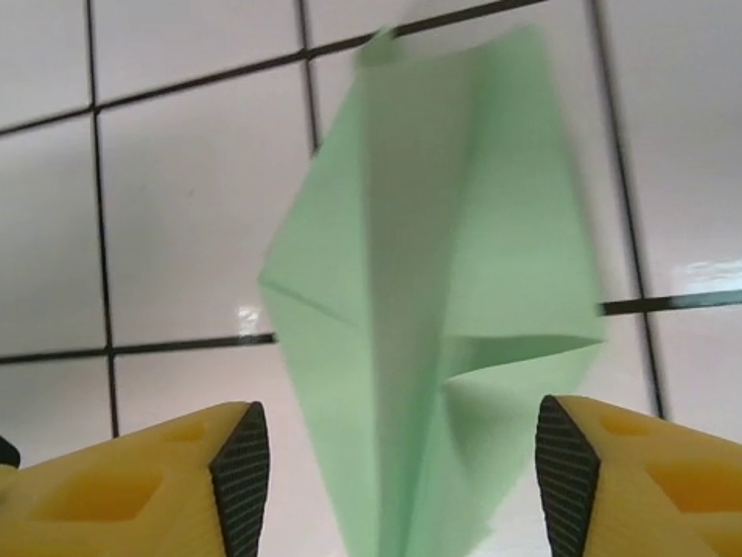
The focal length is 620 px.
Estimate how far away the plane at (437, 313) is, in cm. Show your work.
Real size: about 16.9 cm
Edge pixels: (380, 33), (483, 539)
Size in pixels = sqrt((483 - 380)^2 + (539 - 33)^2) = 516 px
Depth = focal length * real size / size in pixels = 620 * 16.9 / 516 = 20.3 cm
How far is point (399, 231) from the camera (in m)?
0.207
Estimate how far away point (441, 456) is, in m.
0.197
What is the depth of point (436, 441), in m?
0.198
